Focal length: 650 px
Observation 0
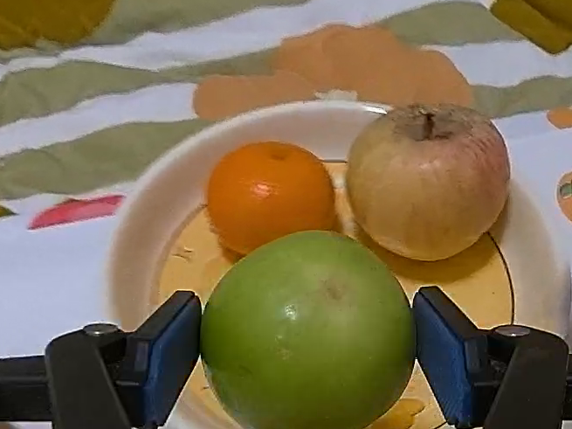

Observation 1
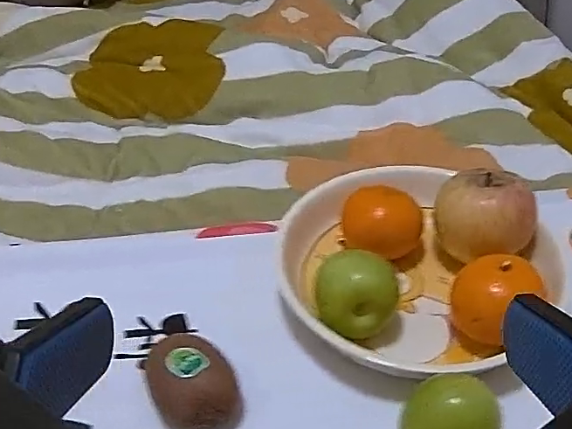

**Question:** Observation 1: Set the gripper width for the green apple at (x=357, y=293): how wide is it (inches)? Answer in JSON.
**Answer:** {"estimate_in": 2.1}

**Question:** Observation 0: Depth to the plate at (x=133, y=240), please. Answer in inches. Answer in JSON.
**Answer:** {"estimate_in": 11.2}

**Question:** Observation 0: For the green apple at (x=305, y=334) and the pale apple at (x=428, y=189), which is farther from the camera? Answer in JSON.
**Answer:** {"estimate": "pale apple"}

